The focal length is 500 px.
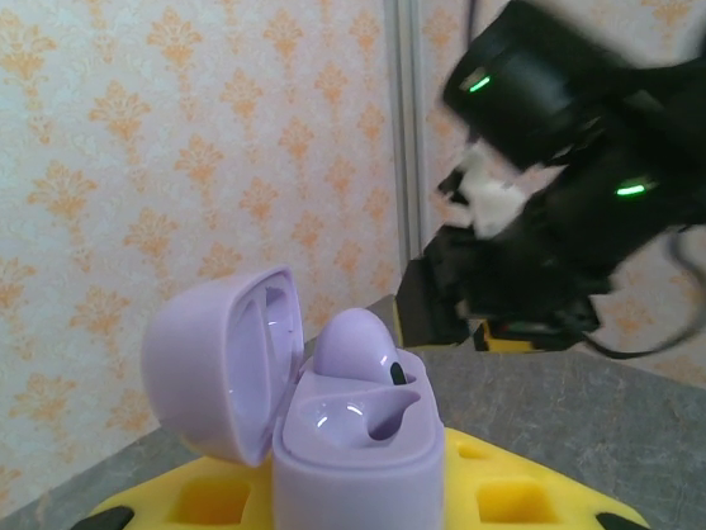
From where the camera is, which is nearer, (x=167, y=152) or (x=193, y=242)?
(x=167, y=152)

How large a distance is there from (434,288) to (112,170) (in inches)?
13.90

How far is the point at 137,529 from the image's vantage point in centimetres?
5.7

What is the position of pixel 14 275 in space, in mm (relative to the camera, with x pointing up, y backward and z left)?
(-10, -444, 303)

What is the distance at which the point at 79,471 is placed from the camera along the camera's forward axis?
20.37 inches

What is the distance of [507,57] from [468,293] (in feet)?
0.41

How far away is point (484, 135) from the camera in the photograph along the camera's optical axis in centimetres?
24.1

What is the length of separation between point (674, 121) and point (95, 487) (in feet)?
1.85

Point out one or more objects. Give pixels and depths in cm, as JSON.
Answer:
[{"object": "lilac charging case", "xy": [356, 473], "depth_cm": 4.9}]

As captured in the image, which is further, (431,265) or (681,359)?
(681,359)

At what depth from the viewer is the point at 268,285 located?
0.256 ft

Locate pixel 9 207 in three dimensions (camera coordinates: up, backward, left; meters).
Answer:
(0.050, -0.431, 0.298)

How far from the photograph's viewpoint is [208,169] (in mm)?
563

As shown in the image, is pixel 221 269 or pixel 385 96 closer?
pixel 221 269

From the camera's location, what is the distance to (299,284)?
27.44 inches

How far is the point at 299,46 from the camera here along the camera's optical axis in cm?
61.8

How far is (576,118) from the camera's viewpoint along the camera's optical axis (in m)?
0.22

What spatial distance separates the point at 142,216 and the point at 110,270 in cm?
6.4
